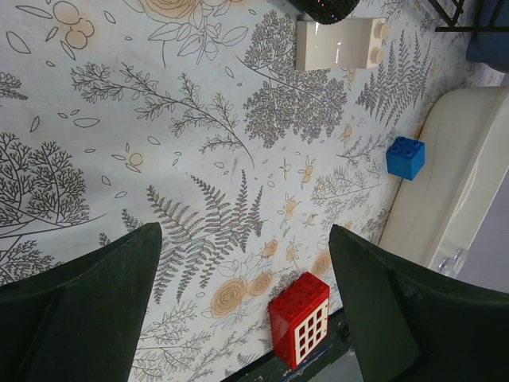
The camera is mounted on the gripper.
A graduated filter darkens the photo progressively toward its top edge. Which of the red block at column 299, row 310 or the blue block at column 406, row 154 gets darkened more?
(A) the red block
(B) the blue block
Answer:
B
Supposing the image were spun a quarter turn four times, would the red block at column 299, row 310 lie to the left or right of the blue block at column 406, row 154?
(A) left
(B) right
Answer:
A
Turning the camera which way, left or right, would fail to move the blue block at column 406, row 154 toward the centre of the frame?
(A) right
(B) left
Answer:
B
